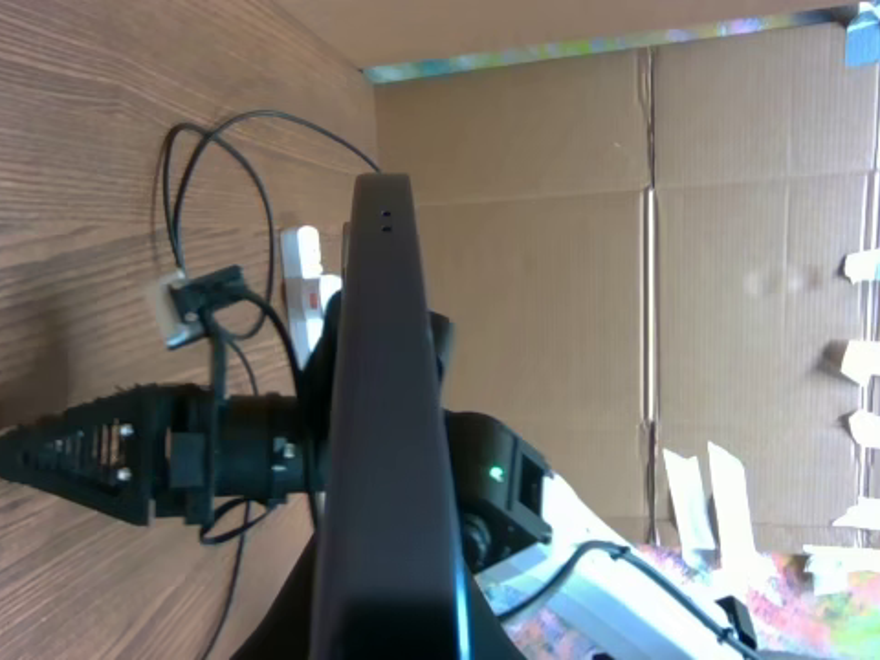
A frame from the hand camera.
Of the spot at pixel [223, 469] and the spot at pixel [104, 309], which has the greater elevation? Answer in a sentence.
The spot at pixel [223, 469] is higher.
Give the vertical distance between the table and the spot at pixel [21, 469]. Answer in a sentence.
It's 2.2 in up.
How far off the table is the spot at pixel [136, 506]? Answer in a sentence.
It's 4.3 in up.
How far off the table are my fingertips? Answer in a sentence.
I'd estimate 11.0 in.
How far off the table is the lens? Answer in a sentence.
It's 12.2 in up.
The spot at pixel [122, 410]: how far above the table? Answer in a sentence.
It's 4.0 in up.
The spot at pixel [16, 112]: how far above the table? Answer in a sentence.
It's 0.0 in up.
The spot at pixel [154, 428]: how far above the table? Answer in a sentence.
Its height is 4.6 in.
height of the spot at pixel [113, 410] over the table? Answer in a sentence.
Its height is 3.8 in.
